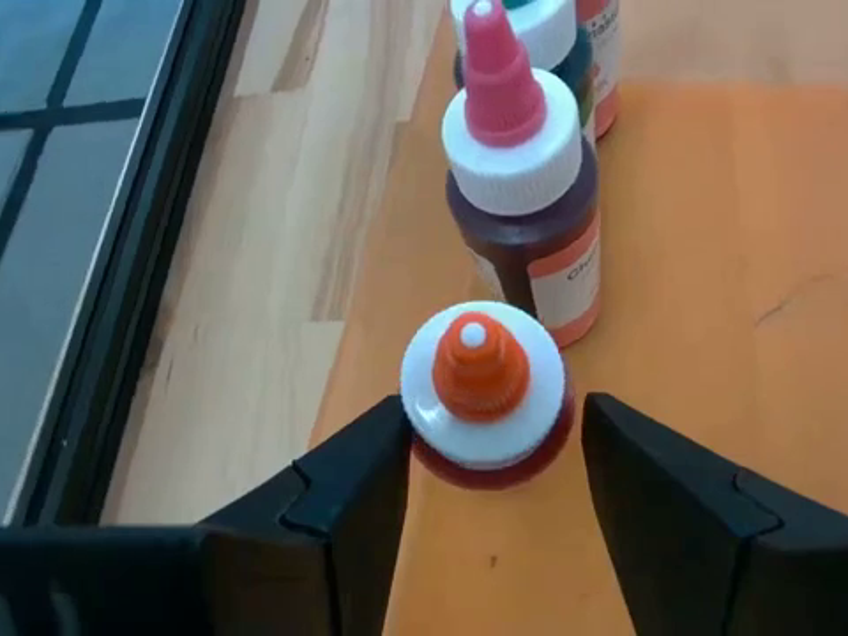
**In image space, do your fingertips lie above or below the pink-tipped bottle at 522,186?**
below

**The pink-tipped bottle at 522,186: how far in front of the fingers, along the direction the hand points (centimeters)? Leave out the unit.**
2.6

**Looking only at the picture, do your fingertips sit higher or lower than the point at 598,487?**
higher

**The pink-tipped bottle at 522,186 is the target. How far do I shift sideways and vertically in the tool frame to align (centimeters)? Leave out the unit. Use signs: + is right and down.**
(0.5, -4.1)

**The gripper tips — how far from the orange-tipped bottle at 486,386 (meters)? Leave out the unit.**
0.027

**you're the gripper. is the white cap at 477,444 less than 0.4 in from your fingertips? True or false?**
false

